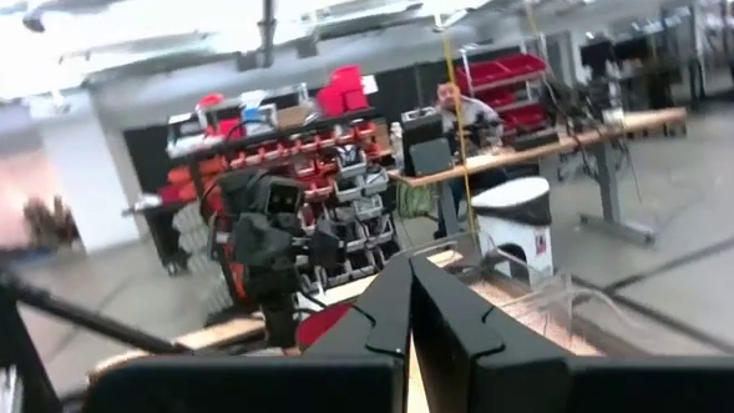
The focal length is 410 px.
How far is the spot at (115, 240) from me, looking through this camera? approx. 15.7 feet
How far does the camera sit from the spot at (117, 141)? approx. 15.3 feet
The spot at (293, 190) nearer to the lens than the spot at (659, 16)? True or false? true
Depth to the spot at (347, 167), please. approx. 7.5 feet
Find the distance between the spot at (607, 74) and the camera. approx. 14.9 feet
